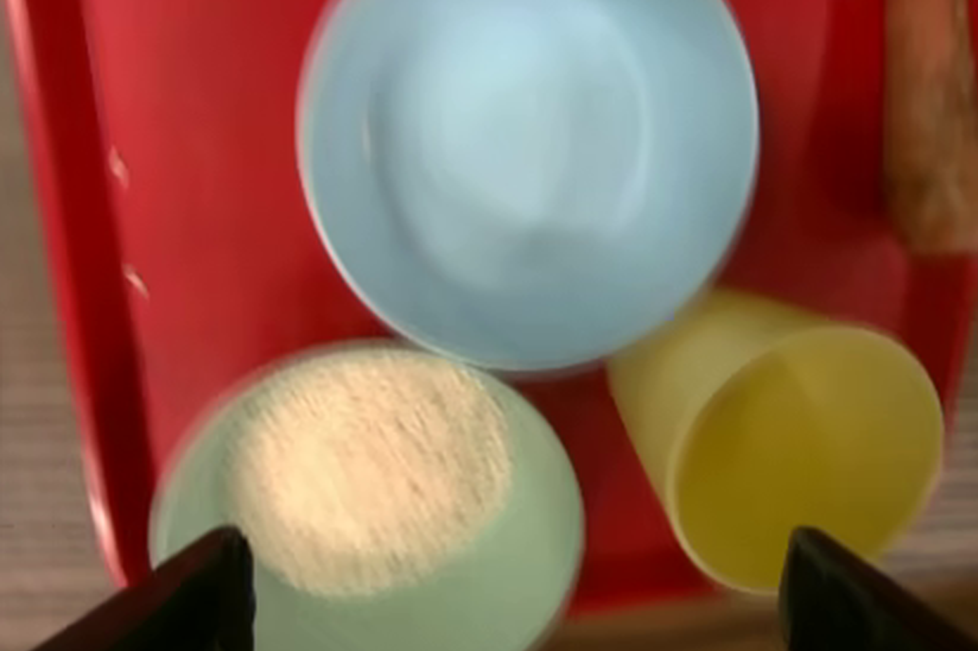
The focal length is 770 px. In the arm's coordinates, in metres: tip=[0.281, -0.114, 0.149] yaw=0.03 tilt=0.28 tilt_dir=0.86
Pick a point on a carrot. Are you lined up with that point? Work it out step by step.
Carrot: at (941, 153)
Where the gripper would land: (430, 299)
Gap right in the image ≈ 0.158 m
Gap up in the image ≈ 0.042 m
Image right, in the arm's axes = (cos(yaw), sin(yaw)) = (cos(0.03), sin(0.03)) = (1.000, 0.030)
Image up, in the arm's axes = (-sin(yaw), cos(yaw)) = (-0.030, 1.000)
Move = gap right × image right + gap up × image up = 0.158 × (1.000, 0.030) + 0.042 × (-0.030, 1.000) = (0.157, 0.047) m
New position = tip + move = (0.281, -0.114) + (0.157, 0.047) = (0.438, -0.067) m
Distance to move = √(0.157² + 0.047²) = 0.164 m
Lined up (within 0.02 m)? 0.164 ≥ 0.02, so no
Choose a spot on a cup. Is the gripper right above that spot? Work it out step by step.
Cup: at (777, 400)
Where the gripper would land: (430, 299)
Gap right in the image ≈ 0.096 m
Gap up in the image ≈ -0.027 m
Image right, in the arm's axes = (cos(yaw), sin(yaw)) = (cos(0.03), sin(0.03)) = (1.000, 0.030)
Image up, in the arm's axes = (-sin(yaw), cos(yaw)) = (-0.030, 1.000)
Move = gap right × image right + gap up × image up = 0.096 × (1.000, 0.030) + (-0.027) × (-0.030, 1.000) = (0.097, -0.024) m
New position = tip + move = (0.281, -0.114) + (0.097, -0.024) = (0.378, -0.138) m
Distance to move = √(0.097² + (-0.024)²) = 0.100 m
Lined up (within 0.02 m)? 0.100 ≥ 0.02, so no
